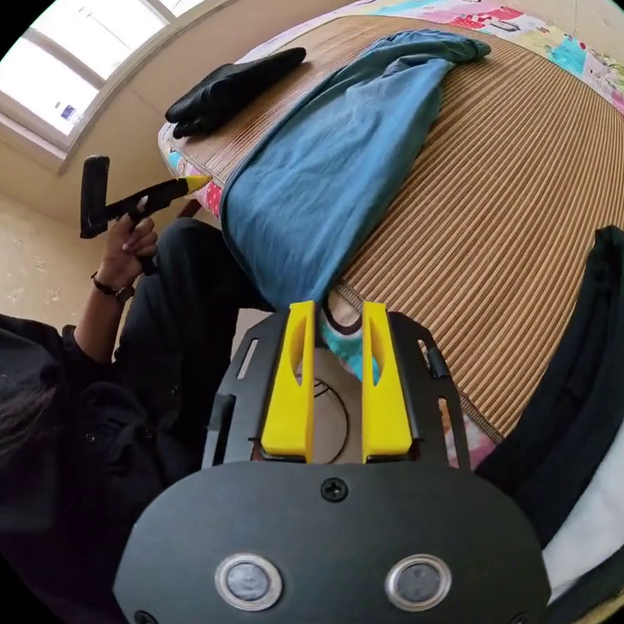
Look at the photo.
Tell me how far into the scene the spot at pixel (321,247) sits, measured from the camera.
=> The camera is 8.4 in from the spot at pixel (321,247).
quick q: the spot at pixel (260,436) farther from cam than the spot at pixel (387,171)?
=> no
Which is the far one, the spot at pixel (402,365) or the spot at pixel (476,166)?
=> The spot at pixel (476,166), I'd say.
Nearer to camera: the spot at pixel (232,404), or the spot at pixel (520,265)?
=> That's the spot at pixel (232,404).
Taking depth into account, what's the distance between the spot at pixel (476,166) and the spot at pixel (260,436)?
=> roughly 11.4 in
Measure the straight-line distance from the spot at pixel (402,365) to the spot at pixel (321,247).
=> Roughly 6.3 in.
